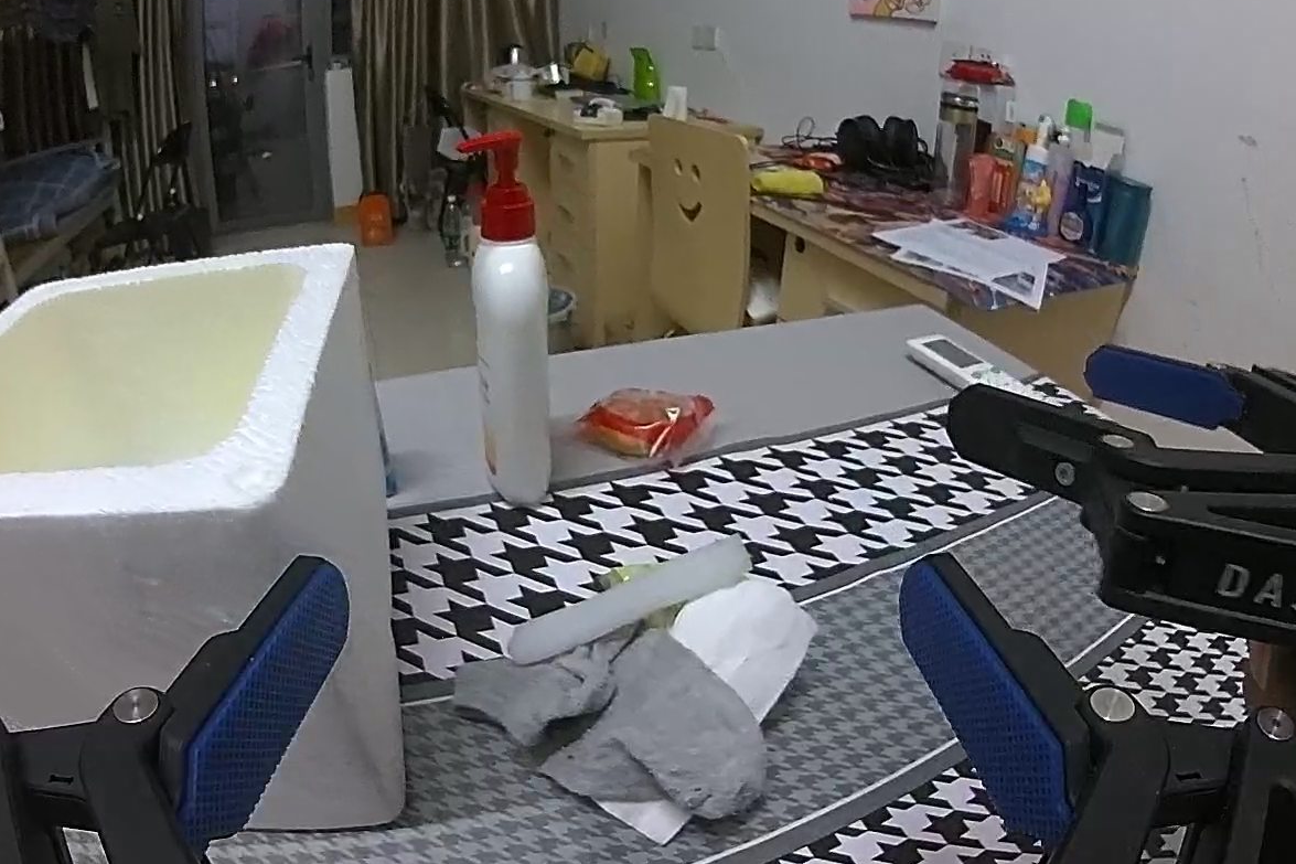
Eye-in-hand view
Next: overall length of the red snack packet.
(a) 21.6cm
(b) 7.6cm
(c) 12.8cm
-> b
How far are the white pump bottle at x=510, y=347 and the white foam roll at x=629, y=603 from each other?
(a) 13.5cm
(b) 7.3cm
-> a
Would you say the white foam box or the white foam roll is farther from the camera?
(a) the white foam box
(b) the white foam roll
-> b
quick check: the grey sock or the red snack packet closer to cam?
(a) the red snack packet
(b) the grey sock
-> b
